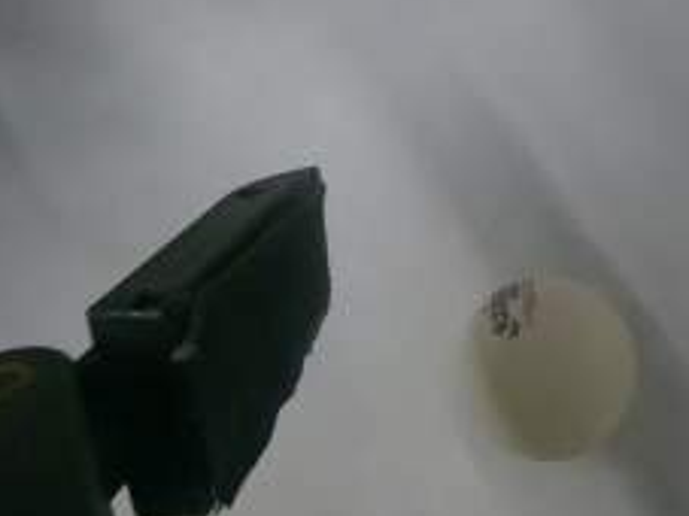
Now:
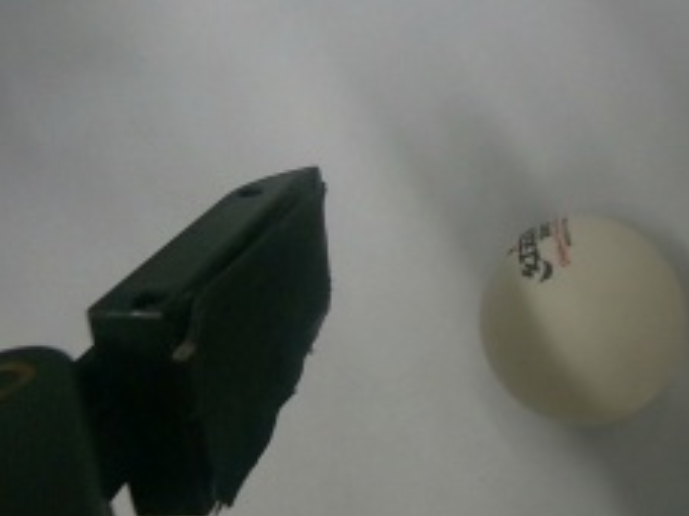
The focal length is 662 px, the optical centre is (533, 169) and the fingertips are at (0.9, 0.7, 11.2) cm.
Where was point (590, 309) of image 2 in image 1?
[551, 361]
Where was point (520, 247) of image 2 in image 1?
[492, 306]
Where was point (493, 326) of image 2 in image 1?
[468, 372]
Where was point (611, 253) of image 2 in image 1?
[569, 311]
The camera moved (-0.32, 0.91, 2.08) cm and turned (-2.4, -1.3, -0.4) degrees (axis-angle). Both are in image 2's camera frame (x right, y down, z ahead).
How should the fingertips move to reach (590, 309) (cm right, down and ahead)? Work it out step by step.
In image 1: (551, 361)
Lens distortion: small
Corrected for the turn = (551, 361) rotated by (2.4, 1.3, 0.4) degrees = (565, 332)
Shift in x = 565 − 590 = -25 px
Pixels from centre = 565 − 533 = 32 px
Depth = (focal length × move right − pixels from centre × move ahead) ÷ shift = (662 × (-0.32) − 32 × 2.08) ÷ (-25) = (-211.84 − 66.56) ÷ (-25) = -278.4 ÷ (-25) = 11.1 cm
Right of the camera = (x − centre x) × depth ÷ focal length = (590 − 533) × 11.1 ÷ 662 = 1.0 cm
Down from the camera = (y − centre y) × depth ÷ focal length = (309 − 169) × 11.1 ÷ 662 = 2.3 cm
Offset = (right, down, depth) − fingertips = (1.0, 2.3, 11.1) − (0.9, 0.7, 11.2) = (0.1, 1.6, -0.1) cm
Between the fingers? maybe
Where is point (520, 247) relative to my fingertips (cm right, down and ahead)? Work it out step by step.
In image 1: (492, 306)
Lens distortion: small
Corrected for the turn = (492, 306) rotated by (2.4, 1.3, 0.4) degrees = (506, 277)
Shift in y = 277 − 247 = 30 px
Pixels from centre = 277 − 169 = 108 px
Depth = (focal length × move down − pixels from centre × move ahead) ÷ shift = (662 × 0.91 − 108 × 2.08) ÷ 30 = (602.42 − 224.64) ÷ 30 = 377.78 ÷ 30 = 12.6 cm
Right of the camera = (x − centre x) × depth ÷ focal length = (520 − 533) × 12.6 ÷ 662 = -0.2 cm
Down from the camera = (y − centre y) × depth ÷ focal length = (247 − 169) × 12.6 ÷ 662 = 1.5 cm
Offset = (right, down, depth) − fingertips = (-0.2, 1.5, 12.6) − (0.9, 0.7, 11.2) = (-1.1, 0.8, 1.4) cm
Between the fingers? maybe
